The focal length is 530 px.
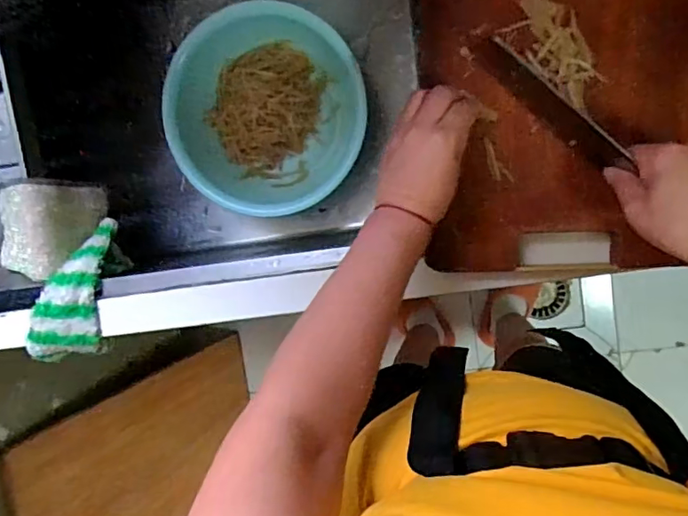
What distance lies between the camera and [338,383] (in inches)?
12.76

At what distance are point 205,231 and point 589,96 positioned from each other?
53.5 centimetres

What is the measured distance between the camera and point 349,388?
32.9 cm

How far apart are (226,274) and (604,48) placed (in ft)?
1.34

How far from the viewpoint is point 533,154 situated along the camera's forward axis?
1.518 feet

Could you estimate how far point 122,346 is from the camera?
3.241ft

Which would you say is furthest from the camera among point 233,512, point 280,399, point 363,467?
point 363,467

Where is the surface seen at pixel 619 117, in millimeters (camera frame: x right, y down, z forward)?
(236, -120, 444)

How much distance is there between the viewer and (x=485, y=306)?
1230 millimetres

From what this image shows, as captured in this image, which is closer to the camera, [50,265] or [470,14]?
[470,14]

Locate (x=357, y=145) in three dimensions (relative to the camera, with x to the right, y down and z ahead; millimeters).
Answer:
(18, -139, 666)

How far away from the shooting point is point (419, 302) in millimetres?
1223

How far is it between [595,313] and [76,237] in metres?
1.08

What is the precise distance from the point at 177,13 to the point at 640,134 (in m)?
0.61

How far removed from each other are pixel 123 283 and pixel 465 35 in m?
0.42

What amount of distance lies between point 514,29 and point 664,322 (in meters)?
1.00

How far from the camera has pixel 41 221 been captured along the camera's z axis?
1.859 feet

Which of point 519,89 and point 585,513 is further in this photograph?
point 519,89

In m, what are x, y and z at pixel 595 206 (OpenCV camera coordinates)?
(0.222, -0.045, 0.457)

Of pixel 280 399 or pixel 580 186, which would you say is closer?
pixel 280 399

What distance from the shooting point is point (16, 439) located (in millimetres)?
776

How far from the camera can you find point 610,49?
0.44 m

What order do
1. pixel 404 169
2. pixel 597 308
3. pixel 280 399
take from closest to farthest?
pixel 280 399
pixel 404 169
pixel 597 308
